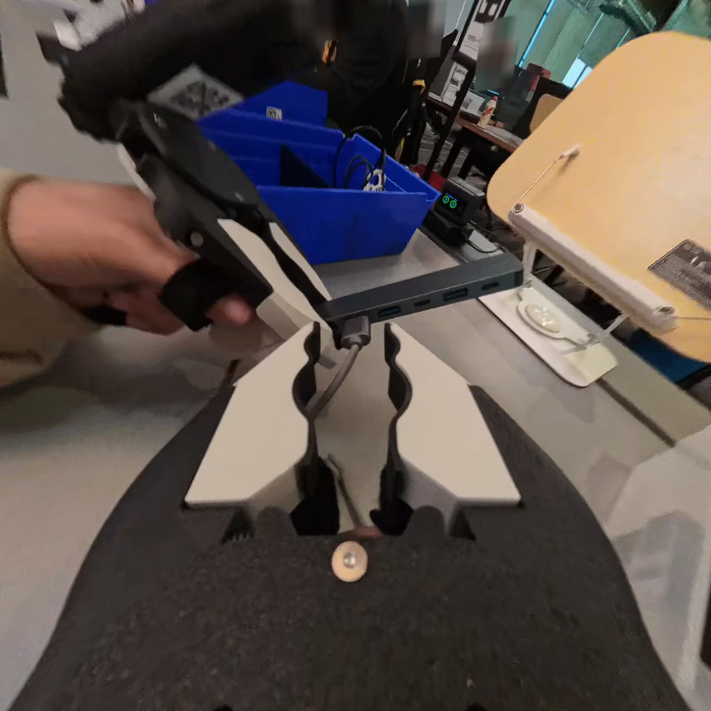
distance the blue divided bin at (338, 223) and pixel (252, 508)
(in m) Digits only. 0.352
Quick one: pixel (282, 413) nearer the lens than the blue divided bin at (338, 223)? Yep
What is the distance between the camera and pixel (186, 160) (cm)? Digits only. 13.5
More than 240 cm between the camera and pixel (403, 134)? Nope
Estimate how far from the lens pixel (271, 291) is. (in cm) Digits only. 14.1
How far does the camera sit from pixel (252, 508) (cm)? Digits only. 6.3
